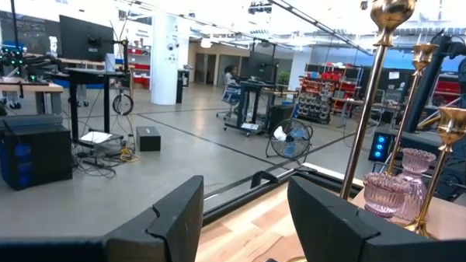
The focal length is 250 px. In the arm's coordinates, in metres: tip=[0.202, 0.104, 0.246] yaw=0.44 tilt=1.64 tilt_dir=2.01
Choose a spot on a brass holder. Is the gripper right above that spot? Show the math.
Brass holder: at (425, 50)
Going straight down, the gripper lands: below the picture
Error right in the picture ≈ 0.271 m
Error up in the picture ≈ 0.279 m
Picture right, in the arm's axes = (cos(yaw), sin(yaw)) = (cos(0.44), sin(0.44)) = (0.905, 0.426)
Picture up, in the arm's axes = (-sin(yaw), cos(yaw)) = (-0.426, 0.905)
Move = error right * picture right + error up * picture up = 0.271 * (0.905, 0.426) + 0.279 * (-0.426, 0.905) = (0.126, 0.368) m
Target = tip + move = (0.202, 0.104) + (0.126, 0.368) = (0.328, 0.472) m
Distance to move = sqrt(0.126^2 + 0.368^2) = 0.389 m
Lined up (within 0.02 m)? 0.389 >= 0.02, so no
